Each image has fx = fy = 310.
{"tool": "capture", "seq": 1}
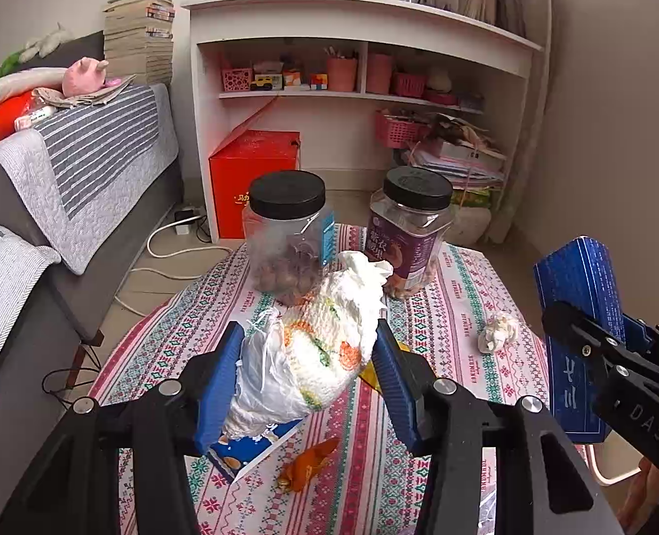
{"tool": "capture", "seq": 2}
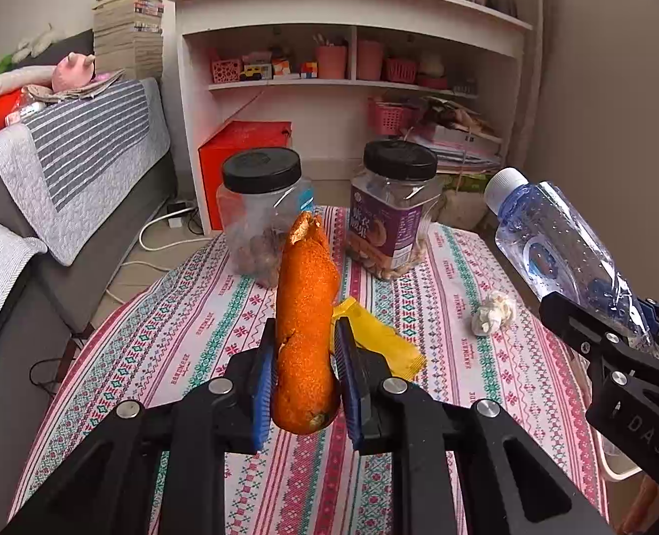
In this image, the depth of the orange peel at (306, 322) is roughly 4.0 inches.
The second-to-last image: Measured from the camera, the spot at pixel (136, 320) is 26.3 inches away.
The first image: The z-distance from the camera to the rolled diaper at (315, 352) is 3.9 inches.
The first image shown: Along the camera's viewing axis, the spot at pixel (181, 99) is 36.3 inches out.
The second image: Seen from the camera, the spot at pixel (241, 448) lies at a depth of 2.5 inches.
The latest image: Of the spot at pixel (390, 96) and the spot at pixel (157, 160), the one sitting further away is the spot at pixel (390, 96).
